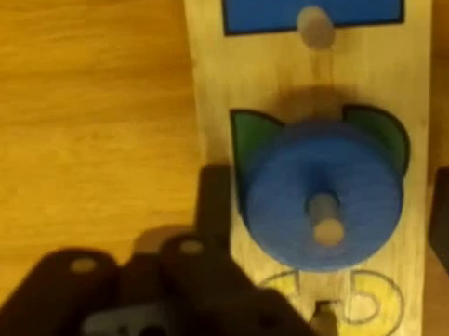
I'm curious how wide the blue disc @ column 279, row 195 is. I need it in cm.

Approx. 3.6 cm.

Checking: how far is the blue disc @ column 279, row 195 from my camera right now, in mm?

Approx. 154 mm.

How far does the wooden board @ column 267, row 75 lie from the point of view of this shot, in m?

Approx. 0.156 m.

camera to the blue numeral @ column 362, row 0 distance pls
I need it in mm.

Approx. 149 mm.

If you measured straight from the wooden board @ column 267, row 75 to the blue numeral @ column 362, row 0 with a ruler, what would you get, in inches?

Approx. 1.1 in.

